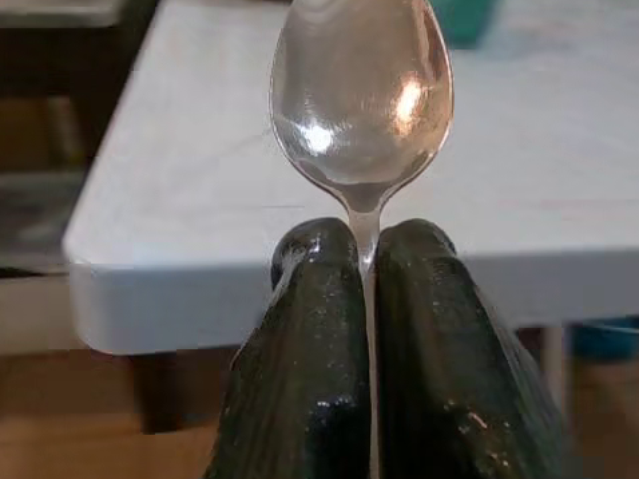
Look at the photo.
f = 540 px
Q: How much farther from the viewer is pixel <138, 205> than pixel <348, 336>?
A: I'd say 5.9 inches.
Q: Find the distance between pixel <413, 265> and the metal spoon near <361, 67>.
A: Just about 2.1 inches.
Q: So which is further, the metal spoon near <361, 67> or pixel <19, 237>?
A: Pixel <19, 237> is the more distant one.
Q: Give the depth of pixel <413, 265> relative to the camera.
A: Maybe 3.1 inches.
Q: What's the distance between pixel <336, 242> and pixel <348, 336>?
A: They're about 1.1 inches apart.
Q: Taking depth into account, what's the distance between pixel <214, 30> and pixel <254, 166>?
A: They're about 10.0 inches apart.
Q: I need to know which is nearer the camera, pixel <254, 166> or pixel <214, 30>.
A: Pixel <254, 166> is nearer.
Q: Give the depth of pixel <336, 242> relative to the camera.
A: Maybe 3.5 inches.
